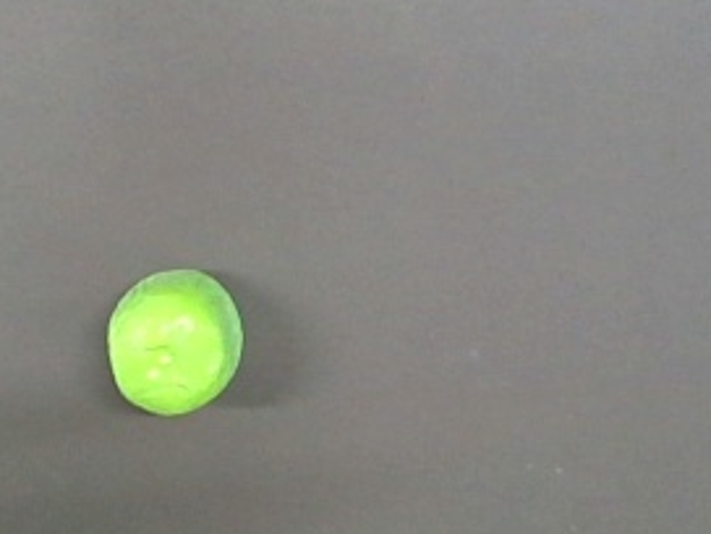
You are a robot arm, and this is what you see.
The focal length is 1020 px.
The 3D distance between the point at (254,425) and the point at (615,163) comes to 0.25 m.
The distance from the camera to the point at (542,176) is 0.58 m.
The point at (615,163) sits 0.58 m from the camera.
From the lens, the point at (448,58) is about 0.56 m away.
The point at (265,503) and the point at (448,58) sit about 0.28 m from each other.
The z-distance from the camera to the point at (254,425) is 0.59 m.
